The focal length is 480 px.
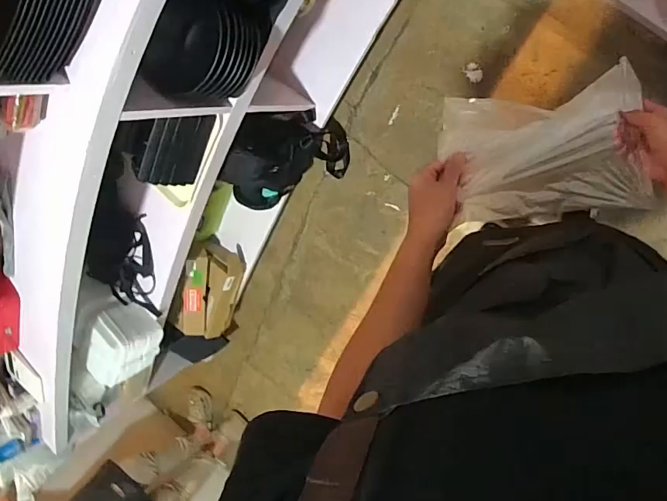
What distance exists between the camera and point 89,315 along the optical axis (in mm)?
1132

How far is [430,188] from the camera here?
52.9 cm

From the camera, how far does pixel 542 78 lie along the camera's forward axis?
1.103 m

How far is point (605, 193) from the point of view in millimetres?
466

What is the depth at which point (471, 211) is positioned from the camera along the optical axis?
0.520m

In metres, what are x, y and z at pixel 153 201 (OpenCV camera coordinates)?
(-0.441, -0.103, 1.096)

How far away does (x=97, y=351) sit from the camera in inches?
43.73

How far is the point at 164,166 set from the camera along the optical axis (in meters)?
0.946

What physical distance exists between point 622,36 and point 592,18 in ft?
0.312

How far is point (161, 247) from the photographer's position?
45.31 inches

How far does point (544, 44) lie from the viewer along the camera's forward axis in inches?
42.09

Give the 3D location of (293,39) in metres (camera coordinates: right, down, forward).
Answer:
(-0.125, -0.555, 1.191)

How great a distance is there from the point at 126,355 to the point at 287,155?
67.6 centimetres

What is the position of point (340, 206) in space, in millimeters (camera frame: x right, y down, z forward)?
(22, -132, 1447)
